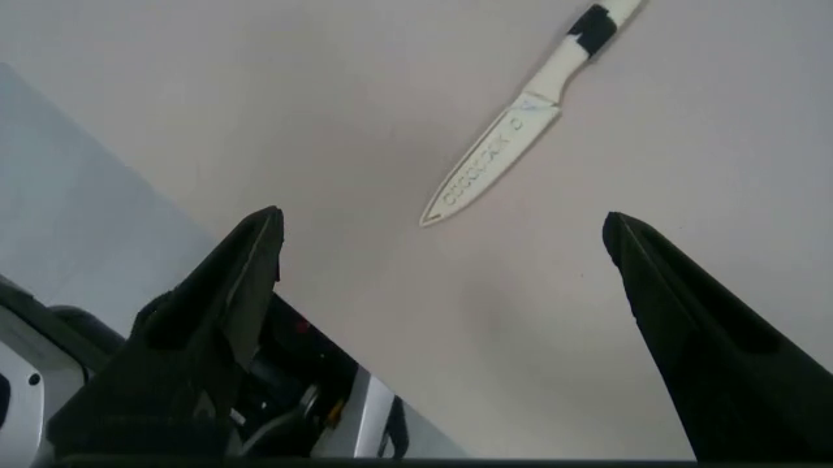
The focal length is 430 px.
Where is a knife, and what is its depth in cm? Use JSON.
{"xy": [521, 122], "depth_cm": 29.2}
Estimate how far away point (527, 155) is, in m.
0.294
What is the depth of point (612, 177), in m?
0.285
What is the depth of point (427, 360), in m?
0.275
